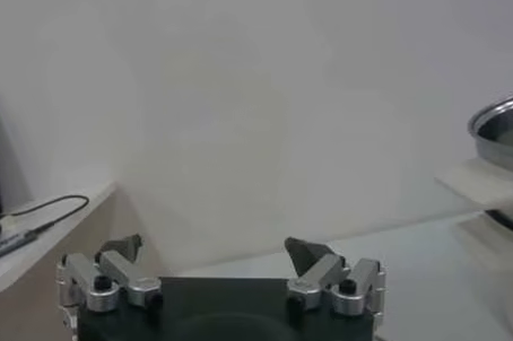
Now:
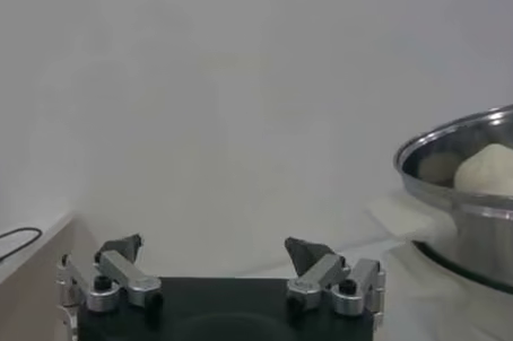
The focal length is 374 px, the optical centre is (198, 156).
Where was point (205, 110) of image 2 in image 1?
[251, 80]
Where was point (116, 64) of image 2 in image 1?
[162, 34]
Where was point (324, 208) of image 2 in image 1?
[373, 184]
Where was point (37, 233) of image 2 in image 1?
[84, 200]
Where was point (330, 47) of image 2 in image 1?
[387, 15]
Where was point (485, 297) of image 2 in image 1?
out of view
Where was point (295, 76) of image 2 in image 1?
[348, 45]
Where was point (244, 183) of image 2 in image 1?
[290, 156]
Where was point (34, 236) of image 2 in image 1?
[81, 203]
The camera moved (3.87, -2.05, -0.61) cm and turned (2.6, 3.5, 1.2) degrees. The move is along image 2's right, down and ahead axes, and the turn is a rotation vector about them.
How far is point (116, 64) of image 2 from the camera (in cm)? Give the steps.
In image 1: (162, 34)
Lens distortion: small
Without the rotation = (162, 34) rotated by (-2.6, -3.5, -1.2) degrees = (137, 53)
Disparity in x = 137 - 116 = 21 px
Pixels from centre = 137 - 198 = -61 px
Depth = (focal length * move right - pixels from centre * move ahead) / disparity = (374 * 3.87 - (-61) * (-0.61)) / 21 = (1447.38 - 37.21) / 21 = 1410.17 / 21 = 67.2 cm
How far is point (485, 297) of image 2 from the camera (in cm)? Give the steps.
In image 1: out of view, so can't triangulate
Estimated depth ~ 29.0 cm
